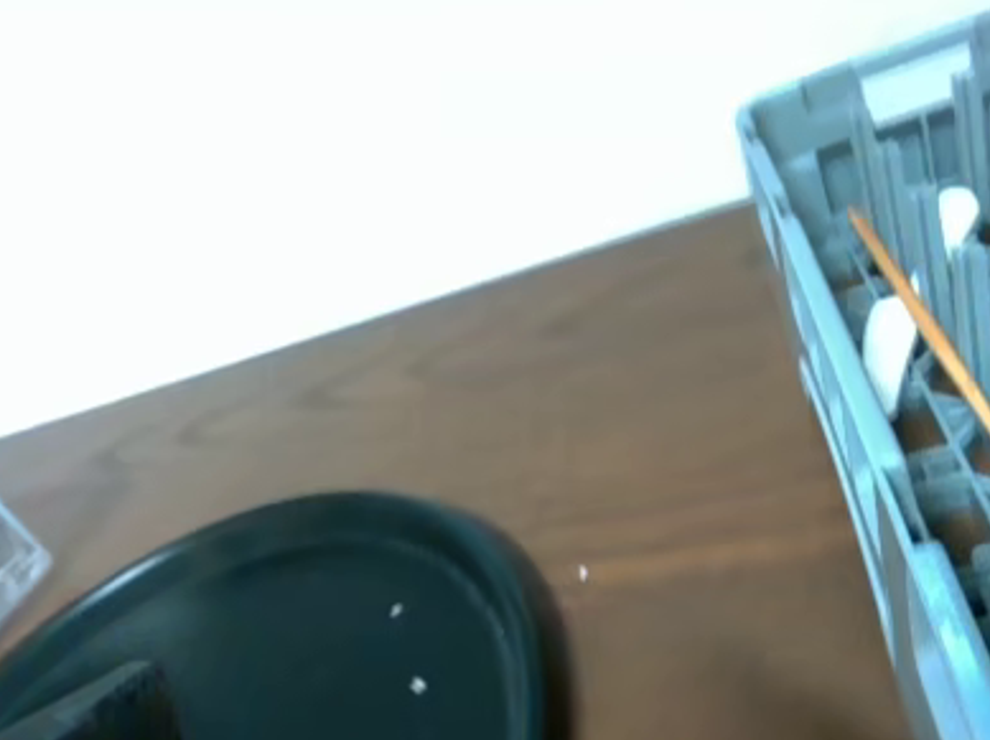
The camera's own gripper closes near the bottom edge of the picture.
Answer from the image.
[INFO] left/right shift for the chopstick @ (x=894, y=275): right: 14.0 centimeters
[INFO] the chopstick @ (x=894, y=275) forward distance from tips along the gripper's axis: 31.5 centimeters
